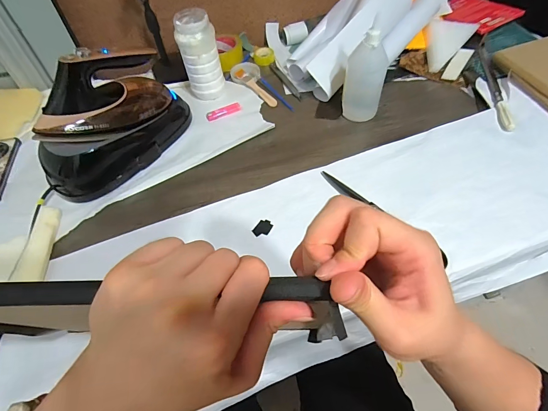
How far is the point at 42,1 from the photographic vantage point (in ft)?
2.182

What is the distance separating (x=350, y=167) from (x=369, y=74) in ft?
0.591

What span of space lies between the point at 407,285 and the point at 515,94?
2.375ft

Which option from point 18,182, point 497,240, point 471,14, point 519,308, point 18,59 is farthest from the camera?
point 519,308

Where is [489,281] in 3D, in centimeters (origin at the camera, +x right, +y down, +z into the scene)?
(34.8, 12.3, 52.5)

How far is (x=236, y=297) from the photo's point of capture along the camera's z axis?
0.158 meters

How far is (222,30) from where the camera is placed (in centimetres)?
82.3

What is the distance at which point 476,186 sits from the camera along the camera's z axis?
0.573 meters

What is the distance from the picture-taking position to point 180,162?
0.652 metres

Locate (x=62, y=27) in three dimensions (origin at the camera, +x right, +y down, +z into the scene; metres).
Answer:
(-0.459, -0.386, 0.706)

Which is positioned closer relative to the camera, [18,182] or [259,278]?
[259,278]

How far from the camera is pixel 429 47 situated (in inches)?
29.99

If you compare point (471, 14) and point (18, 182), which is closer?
point (18, 182)

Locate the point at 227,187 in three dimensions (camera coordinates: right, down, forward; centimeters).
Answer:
(-8.7, -3.4, 61.3)

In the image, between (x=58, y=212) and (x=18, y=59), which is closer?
(x=58, y=212)

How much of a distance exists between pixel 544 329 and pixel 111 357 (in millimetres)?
1393

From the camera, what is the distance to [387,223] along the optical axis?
17.0cm

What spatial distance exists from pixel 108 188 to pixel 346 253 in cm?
58.6

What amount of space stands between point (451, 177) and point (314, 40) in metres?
0.433

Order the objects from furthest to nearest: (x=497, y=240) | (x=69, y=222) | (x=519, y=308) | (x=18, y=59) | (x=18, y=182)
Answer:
(x=519, y=308) → (x=18, y=59) → (x=18, y=182) → (x=69, y=222) → (x=497, y=240)

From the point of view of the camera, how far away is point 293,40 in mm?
834

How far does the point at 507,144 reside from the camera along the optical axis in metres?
0.611

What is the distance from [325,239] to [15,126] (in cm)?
85.3
